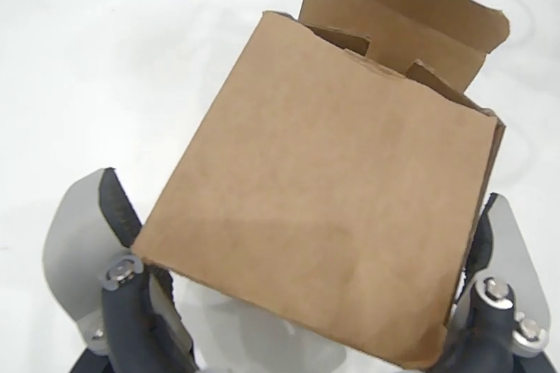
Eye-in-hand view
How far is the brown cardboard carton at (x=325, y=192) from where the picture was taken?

9.4 cm

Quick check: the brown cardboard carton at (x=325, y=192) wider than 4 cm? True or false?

true

